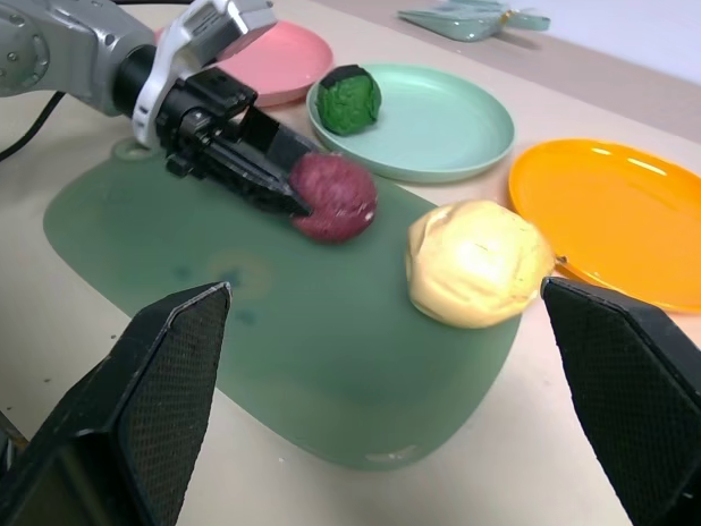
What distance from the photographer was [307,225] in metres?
0.277

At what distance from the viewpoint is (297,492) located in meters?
0.203

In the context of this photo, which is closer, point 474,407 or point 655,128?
point 474,407

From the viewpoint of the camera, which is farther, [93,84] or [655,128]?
[655,128]

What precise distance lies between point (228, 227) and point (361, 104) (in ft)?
0.551

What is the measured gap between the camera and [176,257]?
28.8 centimetres

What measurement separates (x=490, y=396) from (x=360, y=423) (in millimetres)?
74

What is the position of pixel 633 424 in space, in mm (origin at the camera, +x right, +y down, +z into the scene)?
(45, 26, 70)

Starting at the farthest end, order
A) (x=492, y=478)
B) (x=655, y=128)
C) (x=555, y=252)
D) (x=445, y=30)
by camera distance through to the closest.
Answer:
(x=445, y=30) → (x=655, y=128) → (x=555, y=252) → (x=492, y=478)

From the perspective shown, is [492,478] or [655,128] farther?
[655,128]

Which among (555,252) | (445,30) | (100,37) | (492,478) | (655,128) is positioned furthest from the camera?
(445,30)

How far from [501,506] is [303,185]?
20.0 cm

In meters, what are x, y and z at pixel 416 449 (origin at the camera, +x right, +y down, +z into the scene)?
(0.033, 0.092, 0.220)

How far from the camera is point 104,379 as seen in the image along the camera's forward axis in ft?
0.202

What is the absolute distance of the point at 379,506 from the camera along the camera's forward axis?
202 millimetres

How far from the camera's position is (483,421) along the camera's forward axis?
0.233 metres

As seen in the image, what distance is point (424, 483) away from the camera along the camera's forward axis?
0.210 metres

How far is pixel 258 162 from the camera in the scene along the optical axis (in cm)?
27.7

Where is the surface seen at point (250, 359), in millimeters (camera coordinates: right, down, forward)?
(-55, 53, 245)

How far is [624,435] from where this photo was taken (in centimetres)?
7.2

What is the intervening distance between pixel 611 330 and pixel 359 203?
0.213 m

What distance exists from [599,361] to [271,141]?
0.929 ft

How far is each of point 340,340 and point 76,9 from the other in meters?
0.244
